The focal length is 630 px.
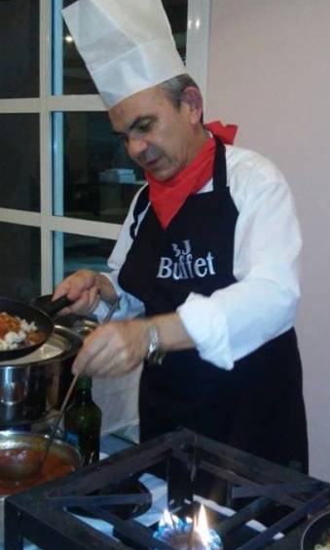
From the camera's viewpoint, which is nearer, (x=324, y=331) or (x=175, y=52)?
(x=175, y=52)

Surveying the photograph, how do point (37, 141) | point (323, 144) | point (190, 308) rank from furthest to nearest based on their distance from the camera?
point (37, 141)
point (323, 144)
point (190, 308)

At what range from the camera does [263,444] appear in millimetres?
1413

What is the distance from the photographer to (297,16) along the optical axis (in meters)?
1.74

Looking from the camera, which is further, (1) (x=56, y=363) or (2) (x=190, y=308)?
(1) (x=56, y=363)

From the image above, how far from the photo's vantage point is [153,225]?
1479 mm

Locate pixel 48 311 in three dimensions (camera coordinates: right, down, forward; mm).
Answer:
(-252, 80, 1375)

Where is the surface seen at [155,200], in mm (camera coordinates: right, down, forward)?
(-22, -167, 1417)

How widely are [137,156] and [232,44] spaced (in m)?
0.81

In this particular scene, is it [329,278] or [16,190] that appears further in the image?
[16,190]

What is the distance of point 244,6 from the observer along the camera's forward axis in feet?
6.09

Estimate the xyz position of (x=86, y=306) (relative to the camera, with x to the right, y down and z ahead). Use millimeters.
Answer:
(-176, 70, 1425)

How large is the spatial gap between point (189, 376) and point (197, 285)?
21cm

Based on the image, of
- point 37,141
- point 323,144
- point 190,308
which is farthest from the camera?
point 37,141

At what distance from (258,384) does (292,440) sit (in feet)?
0.56

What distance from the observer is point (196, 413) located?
55.5 inches

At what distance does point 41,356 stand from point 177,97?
621mm

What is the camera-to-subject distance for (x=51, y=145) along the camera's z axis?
2644 mm

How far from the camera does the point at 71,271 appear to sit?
2.75 m

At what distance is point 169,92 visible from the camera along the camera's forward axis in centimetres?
125

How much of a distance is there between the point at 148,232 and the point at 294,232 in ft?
1.42

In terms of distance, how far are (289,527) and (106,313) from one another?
884 millimetres

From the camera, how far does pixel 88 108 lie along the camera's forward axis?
2.45 metres
